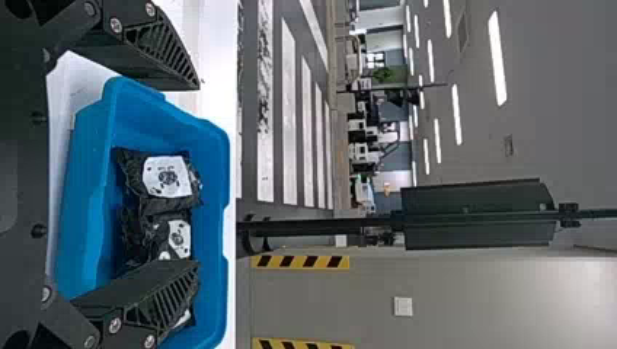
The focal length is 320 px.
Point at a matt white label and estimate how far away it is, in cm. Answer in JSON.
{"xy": [166, 172], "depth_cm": 41.7}
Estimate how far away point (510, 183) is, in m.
1.63
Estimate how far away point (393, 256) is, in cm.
236.0
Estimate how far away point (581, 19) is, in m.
2.58
